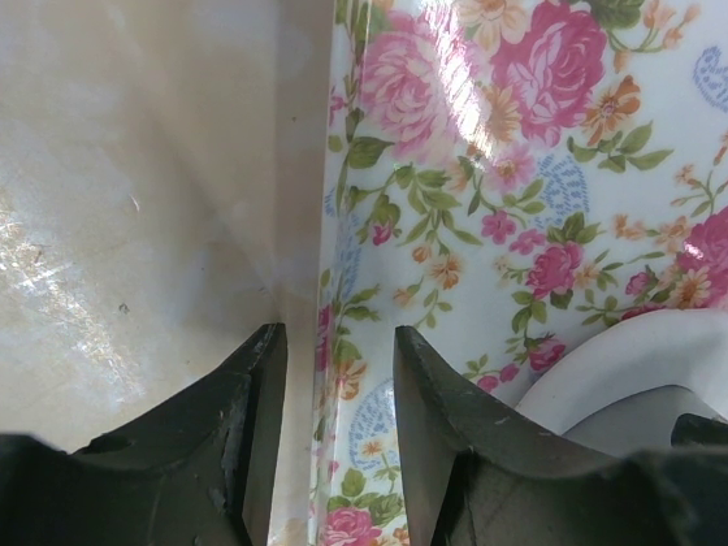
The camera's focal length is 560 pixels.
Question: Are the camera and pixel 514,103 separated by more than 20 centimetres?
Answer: no

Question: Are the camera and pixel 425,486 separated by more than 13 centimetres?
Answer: no

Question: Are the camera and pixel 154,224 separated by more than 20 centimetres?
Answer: no

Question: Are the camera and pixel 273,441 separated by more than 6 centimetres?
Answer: yes

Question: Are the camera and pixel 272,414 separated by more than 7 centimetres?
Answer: yes

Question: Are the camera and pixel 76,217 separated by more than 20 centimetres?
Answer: no

